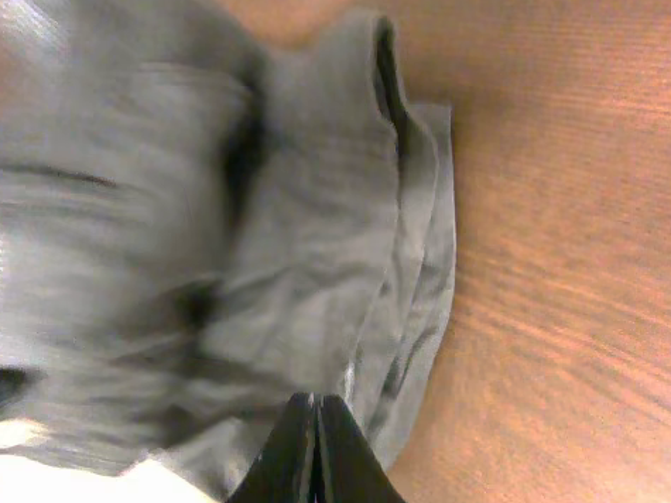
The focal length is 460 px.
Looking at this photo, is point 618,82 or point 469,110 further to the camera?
point 469,110

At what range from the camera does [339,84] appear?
0.235 m

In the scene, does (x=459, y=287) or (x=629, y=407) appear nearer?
(x=629, y=407)

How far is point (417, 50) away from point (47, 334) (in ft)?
0.760

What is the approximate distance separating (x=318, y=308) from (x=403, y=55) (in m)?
0.143

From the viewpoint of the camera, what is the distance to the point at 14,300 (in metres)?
0.205

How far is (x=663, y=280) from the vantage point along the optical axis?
17.8cm

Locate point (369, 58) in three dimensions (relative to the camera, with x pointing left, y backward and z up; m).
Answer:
(-0.016, -0.225, 0.095)

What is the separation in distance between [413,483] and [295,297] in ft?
0.370

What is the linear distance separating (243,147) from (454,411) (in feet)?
0.603

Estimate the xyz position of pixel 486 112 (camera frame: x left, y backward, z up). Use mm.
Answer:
(-71, -218, 66)

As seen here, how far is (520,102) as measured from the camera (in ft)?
0.688

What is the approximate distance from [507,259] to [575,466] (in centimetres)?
9.0

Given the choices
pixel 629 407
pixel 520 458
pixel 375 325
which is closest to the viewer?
pixel 629 407

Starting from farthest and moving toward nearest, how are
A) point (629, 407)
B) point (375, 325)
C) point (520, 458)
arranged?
point (375, 325) → point (520, 458) → point (629, 407)

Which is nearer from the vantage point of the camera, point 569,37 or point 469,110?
point 569,37

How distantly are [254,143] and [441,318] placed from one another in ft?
0.474

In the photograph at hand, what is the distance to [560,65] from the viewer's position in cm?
20.0

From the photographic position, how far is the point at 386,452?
0.238 meters

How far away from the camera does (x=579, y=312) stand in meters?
0.193

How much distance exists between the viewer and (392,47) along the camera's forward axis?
0.224 m

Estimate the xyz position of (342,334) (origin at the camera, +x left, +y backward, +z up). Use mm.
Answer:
(-3, -242, -43)

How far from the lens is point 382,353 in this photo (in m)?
0.234
